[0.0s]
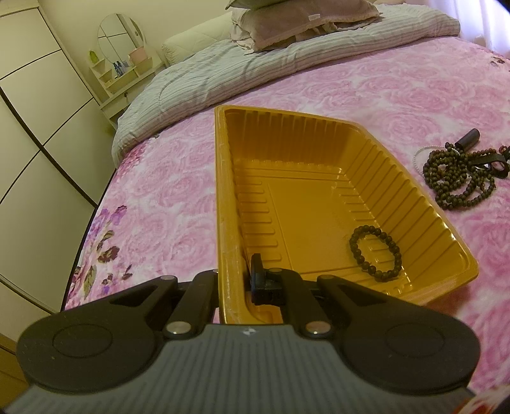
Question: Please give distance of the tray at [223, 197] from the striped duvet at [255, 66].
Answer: That's roughly 62.7 centimeters.

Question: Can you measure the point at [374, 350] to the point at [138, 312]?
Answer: roughly 6.9 centimeters

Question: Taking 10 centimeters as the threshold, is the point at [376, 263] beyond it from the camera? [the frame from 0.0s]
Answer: Yes.

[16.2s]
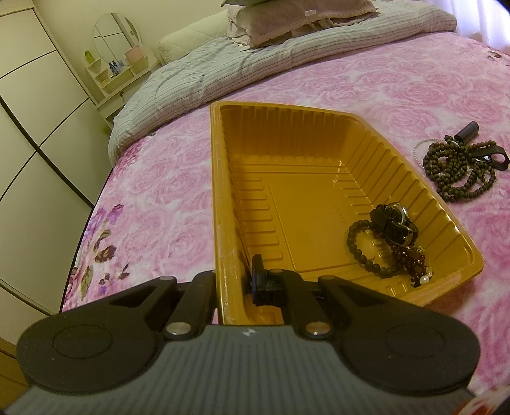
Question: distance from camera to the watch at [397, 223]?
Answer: The camera is 18.3 centimeters from the watch at [397, 223].

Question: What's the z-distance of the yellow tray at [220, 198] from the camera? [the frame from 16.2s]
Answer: I'd estimate 15.4 centimeters.

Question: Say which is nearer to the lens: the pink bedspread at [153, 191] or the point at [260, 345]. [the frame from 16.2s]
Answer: The point at [260, 345] is closer to the camera.

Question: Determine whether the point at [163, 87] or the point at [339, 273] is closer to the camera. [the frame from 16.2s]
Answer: The point at [339, 273], I think.

